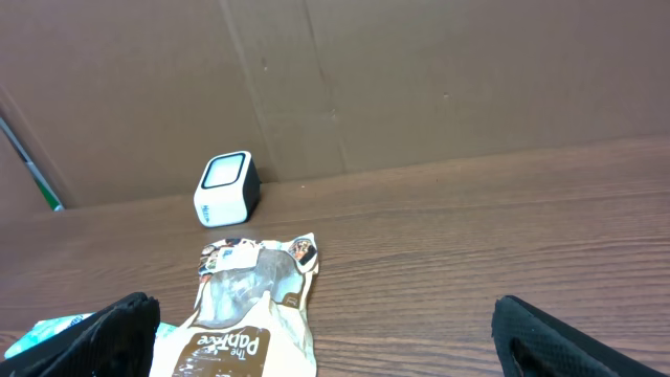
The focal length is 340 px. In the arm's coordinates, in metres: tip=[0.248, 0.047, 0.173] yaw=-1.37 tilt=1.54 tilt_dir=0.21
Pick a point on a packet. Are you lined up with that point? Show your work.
Packet: at (243, 336)
Spot straight below the gripper: below the image
Gap right in the image ≈ -0.114 m
Gap up in the image ≈ 0.132 m
Image right, in the arm's axes = (cos(yaw), sin(yaw)) = (cos(-1.37), sin(-1.37)) = (0.199, -0.980)
Image up, in the arm's axes = (-sin(yaw), cos(yaw)) = (0.980, 0.199)
Move = gap right × image right + gap up × image up = -0.114 × (0.199, -0.980) + 0.132 × (0.980, 0.199) = (0.107, 0.138) m
New position = tip + move = (0.248, 0.047) + (0.107, 0.138) = (0.355, 0.185) m
Distance to move = √(0.107² + 0.138²) = 0.175 m
Lined up (within 0.02 m)? 0.175 ≥ 0.02, so no
